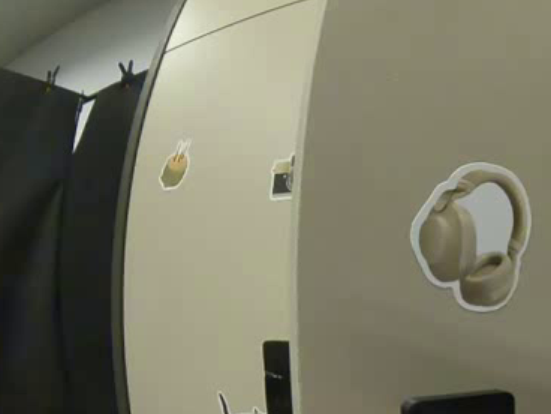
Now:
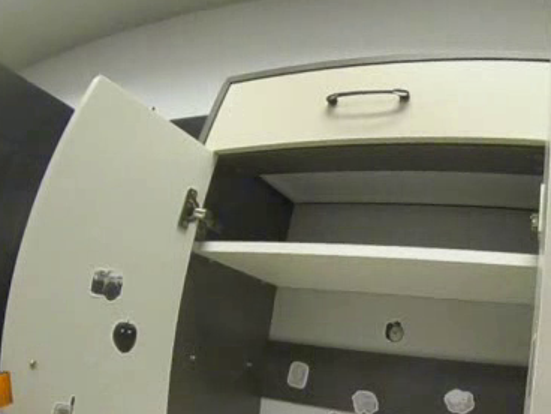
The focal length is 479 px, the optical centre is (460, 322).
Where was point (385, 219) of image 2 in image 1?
hidden
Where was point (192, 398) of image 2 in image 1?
hidden
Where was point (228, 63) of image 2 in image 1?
hidden
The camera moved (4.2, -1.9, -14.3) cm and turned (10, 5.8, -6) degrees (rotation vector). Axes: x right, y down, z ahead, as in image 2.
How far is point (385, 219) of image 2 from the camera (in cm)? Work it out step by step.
Match in image 1: hidden, so can't triangulate
Depth ~ 66.6 cm
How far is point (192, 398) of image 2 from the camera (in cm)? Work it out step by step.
Match in image 1: hidden, so can't triangulate
Depth ~ 49.9 cm
